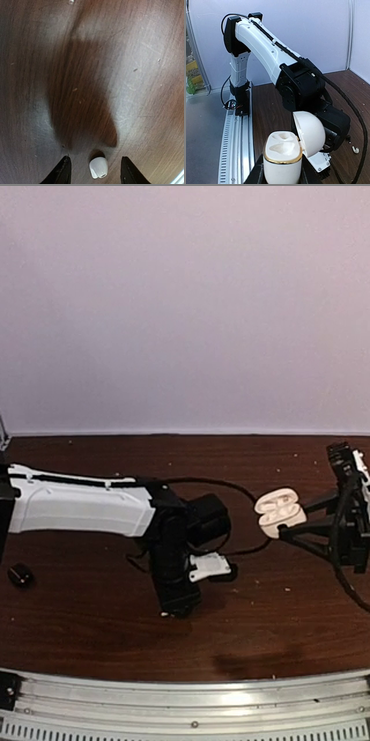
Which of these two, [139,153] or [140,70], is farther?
[139,153]

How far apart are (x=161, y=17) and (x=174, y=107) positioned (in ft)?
0.235

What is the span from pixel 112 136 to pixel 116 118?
0.053ft

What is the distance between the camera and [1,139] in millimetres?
93

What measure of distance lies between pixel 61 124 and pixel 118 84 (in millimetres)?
50

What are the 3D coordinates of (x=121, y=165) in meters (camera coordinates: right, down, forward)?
(0.024, 0.059, 0.090)

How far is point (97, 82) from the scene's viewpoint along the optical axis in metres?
0.082

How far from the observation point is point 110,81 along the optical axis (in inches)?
3.24

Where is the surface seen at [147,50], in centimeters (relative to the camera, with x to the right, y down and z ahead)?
(3.6, -2.7, 7.7)

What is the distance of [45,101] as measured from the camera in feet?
0.276

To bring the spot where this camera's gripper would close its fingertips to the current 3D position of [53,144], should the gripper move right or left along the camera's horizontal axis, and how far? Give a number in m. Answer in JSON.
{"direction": "left", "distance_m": 0.034}

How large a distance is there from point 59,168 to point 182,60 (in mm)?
117

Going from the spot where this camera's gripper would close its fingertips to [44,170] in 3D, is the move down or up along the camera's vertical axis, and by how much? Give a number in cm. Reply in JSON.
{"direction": "down", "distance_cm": 2.3}

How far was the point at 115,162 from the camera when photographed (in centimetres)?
10.7

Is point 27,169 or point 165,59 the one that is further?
point 27,169

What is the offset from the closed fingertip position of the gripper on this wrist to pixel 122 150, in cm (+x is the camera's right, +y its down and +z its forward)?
(2.3, -0.5, 1.1)

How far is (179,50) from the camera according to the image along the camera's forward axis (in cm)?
7.7

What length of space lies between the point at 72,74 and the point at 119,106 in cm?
3.9

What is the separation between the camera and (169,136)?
0.103 metres

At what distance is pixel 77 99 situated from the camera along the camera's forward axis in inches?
3.35

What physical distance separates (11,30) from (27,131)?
0.247ft

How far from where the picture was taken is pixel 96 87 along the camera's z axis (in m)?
0.083

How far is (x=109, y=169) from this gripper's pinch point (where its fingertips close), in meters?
0.031

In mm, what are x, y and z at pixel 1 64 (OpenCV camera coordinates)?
(-63, -19, 73)

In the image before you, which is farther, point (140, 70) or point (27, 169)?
point (27, 169)
